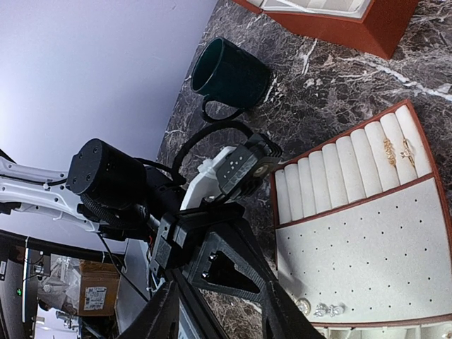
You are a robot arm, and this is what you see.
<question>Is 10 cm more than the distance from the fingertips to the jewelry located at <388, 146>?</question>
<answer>No.</answer>
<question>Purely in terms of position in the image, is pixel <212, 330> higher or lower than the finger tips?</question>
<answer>Lower.</answer>
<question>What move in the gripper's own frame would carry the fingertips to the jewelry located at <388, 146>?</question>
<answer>12.3 cm to the right, 4.0 cm up, 7.8 cm forward.</answer>
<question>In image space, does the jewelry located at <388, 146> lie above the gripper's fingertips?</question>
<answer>Yes.</answer>
